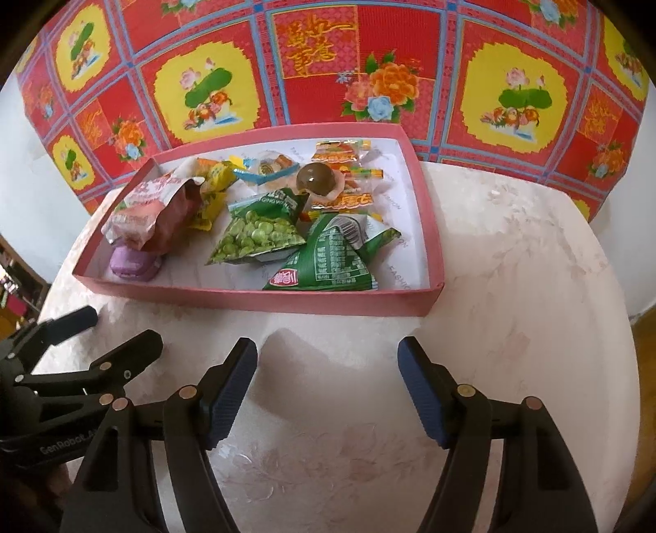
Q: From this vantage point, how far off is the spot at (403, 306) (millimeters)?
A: 119 mm.
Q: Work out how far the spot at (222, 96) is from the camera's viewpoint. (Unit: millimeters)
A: 177 mm.
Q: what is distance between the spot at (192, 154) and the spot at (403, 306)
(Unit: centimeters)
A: 26.2 cm.
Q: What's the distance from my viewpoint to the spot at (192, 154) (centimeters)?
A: 22.6 cm.
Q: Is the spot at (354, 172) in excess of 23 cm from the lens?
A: No.
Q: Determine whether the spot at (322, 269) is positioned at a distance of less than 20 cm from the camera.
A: Yes.
